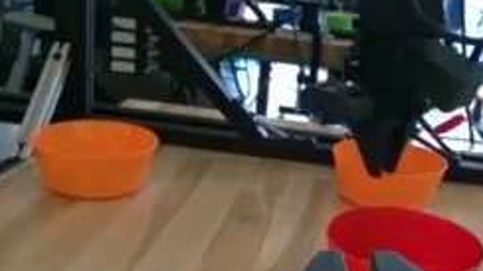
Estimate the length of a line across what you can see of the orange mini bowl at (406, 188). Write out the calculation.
Physical span ≈ 10.7 cm
Opposite edges: (337, 170), (441, 182)
Span in the image = √((441 − 337)² + (182 − 170)²) = 105 px
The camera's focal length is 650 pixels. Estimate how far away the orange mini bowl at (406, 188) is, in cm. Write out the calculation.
Distance = focal length × physical span / span in the image = 650 × 10.7 / 105 = 66.2 cm
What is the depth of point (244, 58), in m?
1.82
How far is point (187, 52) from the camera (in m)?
0.74
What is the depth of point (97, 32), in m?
0.81
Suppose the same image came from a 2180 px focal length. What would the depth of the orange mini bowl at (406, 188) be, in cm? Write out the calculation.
Distance = focal length × physical span / span in the image = 2180 × 10.7 / 105 = 222.2 cm
